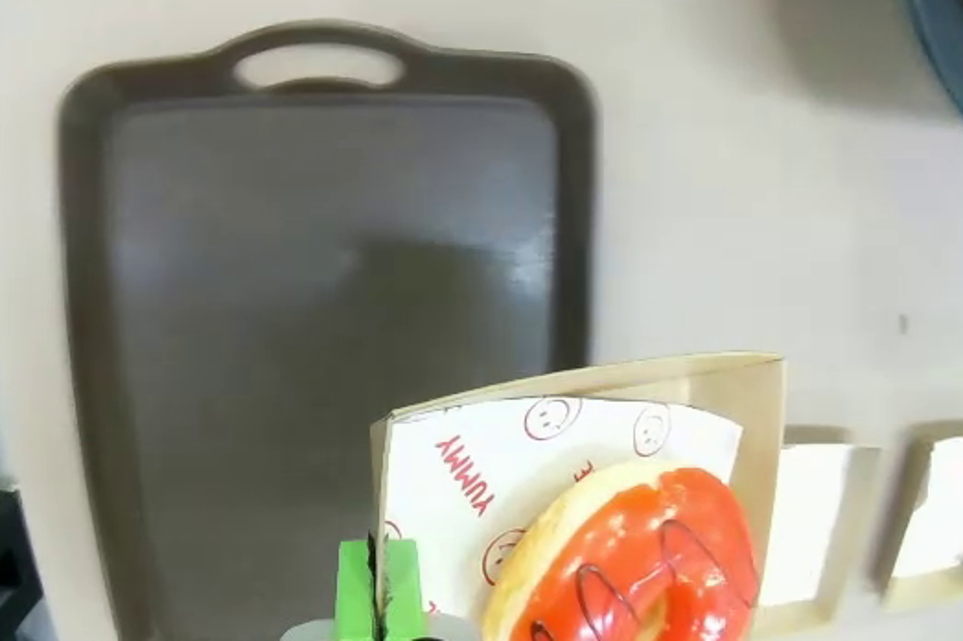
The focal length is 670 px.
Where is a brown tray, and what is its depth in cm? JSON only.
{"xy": [306, 258], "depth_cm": 35.4}
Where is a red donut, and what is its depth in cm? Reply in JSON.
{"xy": [632, 575], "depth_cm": 15.4}
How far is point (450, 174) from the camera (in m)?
0.34
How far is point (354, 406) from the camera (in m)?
0.37
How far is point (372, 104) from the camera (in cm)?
33.5
